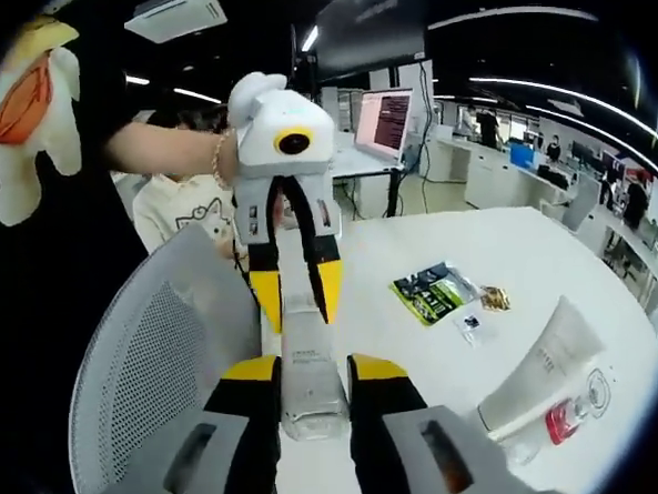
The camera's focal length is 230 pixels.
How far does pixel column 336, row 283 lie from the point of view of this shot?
roughly 17.9 cm
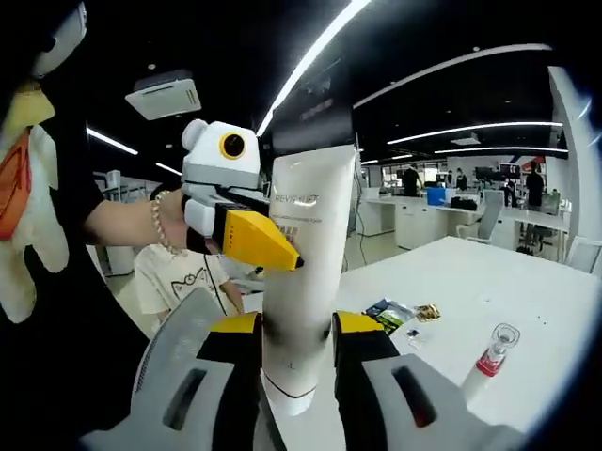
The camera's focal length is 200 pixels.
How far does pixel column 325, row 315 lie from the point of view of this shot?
roughly 10.1 cm
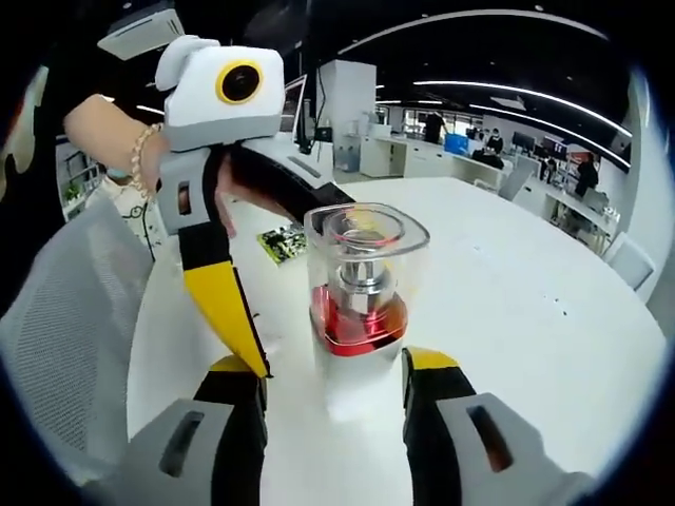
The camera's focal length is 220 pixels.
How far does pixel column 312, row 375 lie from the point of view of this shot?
roughly 18.7 cm
